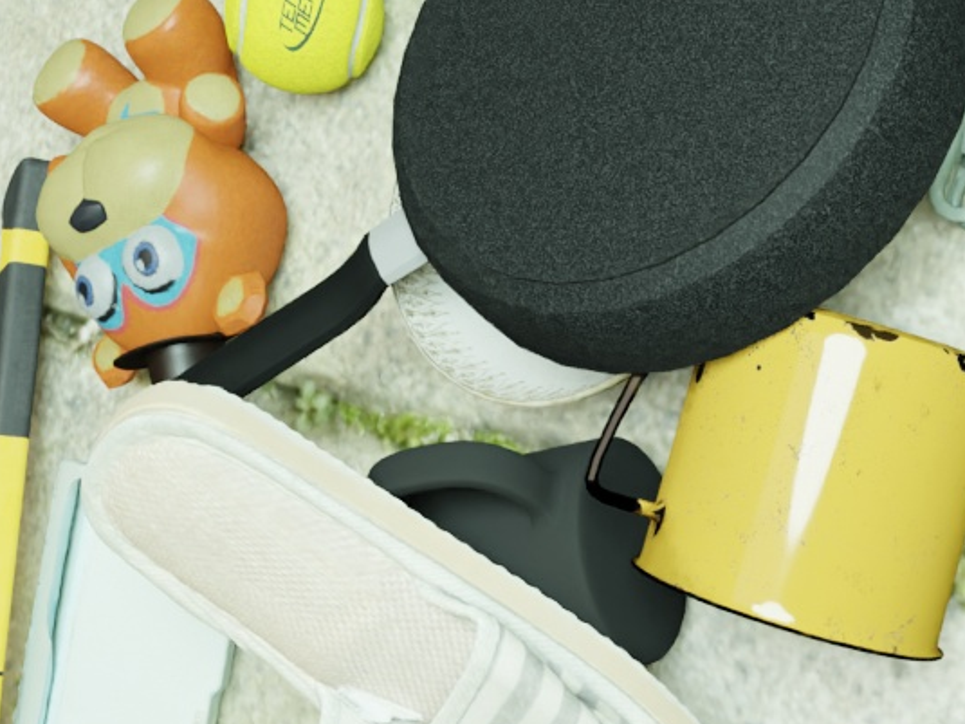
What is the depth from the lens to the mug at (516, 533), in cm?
57.3
